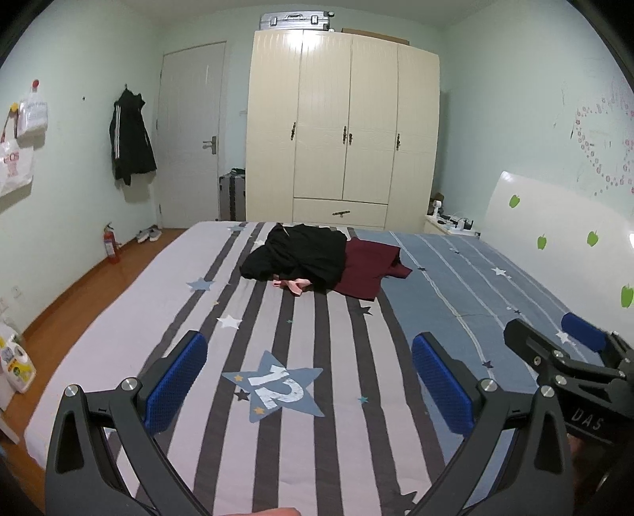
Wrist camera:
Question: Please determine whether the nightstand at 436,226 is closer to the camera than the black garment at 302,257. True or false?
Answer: false

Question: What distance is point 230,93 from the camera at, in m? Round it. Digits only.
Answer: 1.92

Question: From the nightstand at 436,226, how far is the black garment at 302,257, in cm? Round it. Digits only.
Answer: 138

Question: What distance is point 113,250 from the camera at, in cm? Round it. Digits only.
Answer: 163

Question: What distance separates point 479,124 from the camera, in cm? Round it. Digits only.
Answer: 146

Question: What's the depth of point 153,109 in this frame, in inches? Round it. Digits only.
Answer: 75

